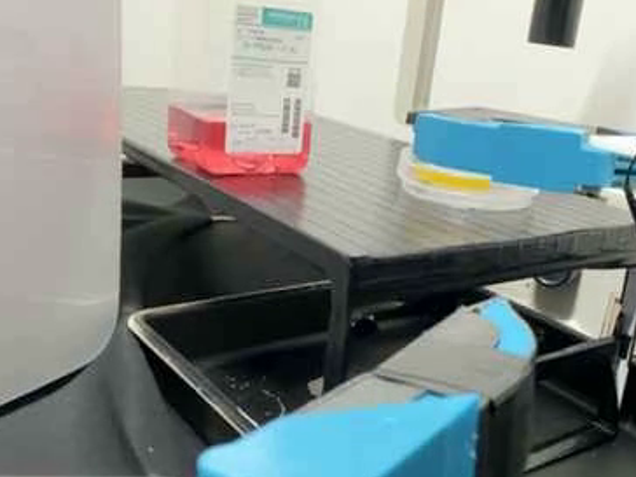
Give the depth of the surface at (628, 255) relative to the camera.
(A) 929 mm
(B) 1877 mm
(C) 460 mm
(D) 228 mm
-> C
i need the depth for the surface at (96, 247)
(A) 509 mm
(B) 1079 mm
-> A
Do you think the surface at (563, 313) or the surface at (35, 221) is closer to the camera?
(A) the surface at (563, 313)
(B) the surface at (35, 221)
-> B
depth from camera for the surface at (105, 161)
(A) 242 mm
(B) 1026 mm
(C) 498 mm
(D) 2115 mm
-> C
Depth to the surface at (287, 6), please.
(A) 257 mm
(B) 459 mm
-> B
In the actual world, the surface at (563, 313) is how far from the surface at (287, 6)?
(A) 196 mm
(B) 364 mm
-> B
